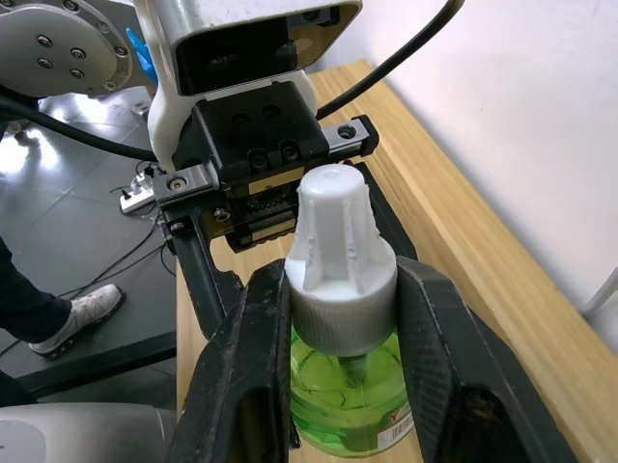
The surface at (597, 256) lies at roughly 279mm from the camera.
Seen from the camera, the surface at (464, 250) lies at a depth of 345mm.
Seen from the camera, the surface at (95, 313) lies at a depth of 1053mm.
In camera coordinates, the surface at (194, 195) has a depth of 123mm.
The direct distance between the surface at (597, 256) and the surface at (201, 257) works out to 297mm.
